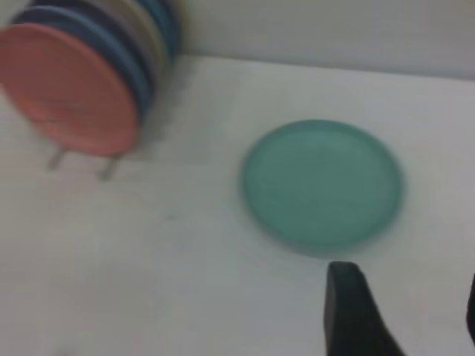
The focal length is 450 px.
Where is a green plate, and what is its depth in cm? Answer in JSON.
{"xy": [322, 183], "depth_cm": 57.7}
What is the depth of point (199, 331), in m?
0.48
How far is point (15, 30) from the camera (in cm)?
50.6
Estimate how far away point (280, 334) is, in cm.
47.1
